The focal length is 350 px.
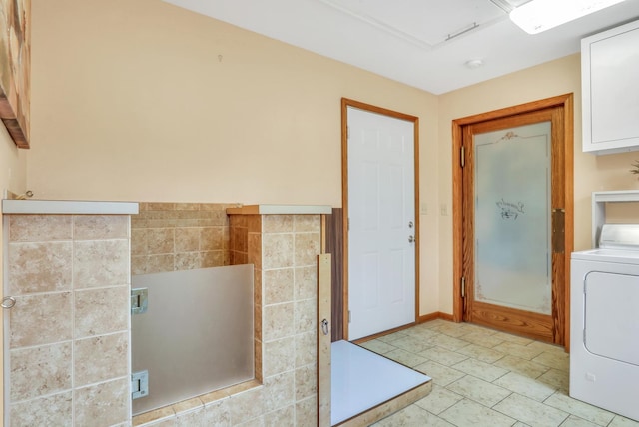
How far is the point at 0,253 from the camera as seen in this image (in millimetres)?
938

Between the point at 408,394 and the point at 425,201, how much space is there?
2.12m

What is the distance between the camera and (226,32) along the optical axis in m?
2.39

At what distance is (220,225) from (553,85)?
298cm

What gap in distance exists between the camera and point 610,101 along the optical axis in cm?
237

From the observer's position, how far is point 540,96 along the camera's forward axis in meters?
3.04

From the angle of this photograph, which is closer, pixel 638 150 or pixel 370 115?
pixel 638 150

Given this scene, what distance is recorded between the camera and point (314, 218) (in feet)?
5.34

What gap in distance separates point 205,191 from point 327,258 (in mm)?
1082

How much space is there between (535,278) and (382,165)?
173cm

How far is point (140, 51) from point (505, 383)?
3182 mm

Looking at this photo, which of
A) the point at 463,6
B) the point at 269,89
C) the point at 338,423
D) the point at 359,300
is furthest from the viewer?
the point at 359,300

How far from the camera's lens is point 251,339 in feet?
5.02

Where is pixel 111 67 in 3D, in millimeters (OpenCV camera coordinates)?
(-1201, -841, 1992)

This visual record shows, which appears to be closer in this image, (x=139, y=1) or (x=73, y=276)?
(x=73, y=276)

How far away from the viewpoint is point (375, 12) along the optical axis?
7.44ft

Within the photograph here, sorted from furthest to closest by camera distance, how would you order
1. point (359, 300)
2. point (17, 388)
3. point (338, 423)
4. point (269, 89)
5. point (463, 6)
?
point (359, 300) → point (269, 89) → point (463, 6) → point (338, 423) → point (17, 388)

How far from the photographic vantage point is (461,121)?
363 cm

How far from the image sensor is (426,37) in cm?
260

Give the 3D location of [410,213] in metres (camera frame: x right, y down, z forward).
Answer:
(0.95, 0.00, 3.58)

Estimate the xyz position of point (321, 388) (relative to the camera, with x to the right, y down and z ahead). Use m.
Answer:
(0.01, 0.83, 1.63)

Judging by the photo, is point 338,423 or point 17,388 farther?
point 338,423

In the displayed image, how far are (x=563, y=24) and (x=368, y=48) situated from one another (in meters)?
1.35
